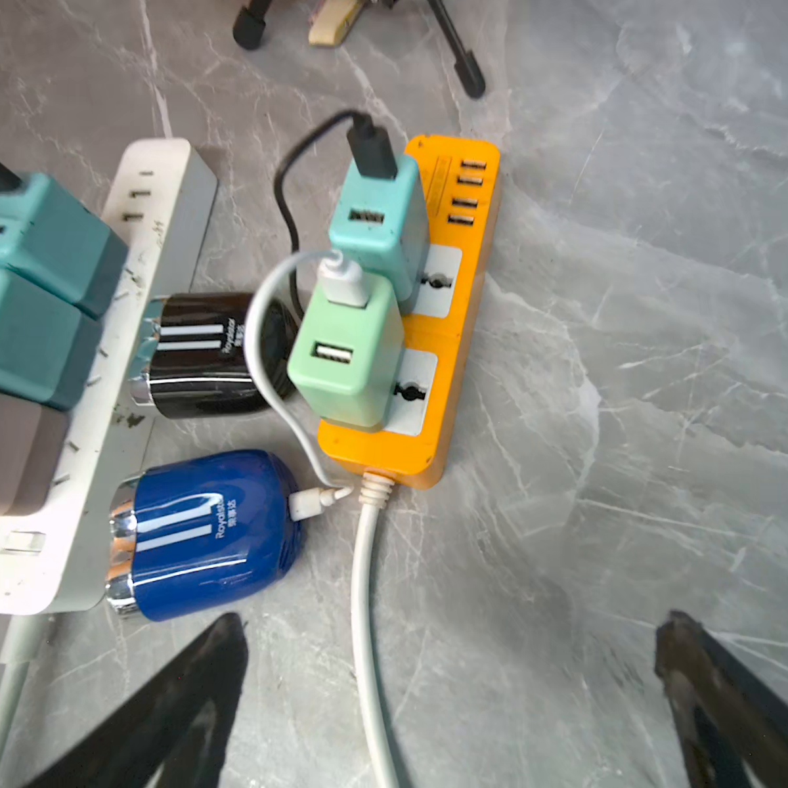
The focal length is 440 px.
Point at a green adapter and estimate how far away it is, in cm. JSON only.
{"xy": [350, 340], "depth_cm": 13.8}
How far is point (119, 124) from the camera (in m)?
0.290
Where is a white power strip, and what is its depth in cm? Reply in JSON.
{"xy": [39, 567], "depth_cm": 17.5}
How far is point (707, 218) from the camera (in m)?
0.232
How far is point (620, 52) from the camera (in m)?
0.276
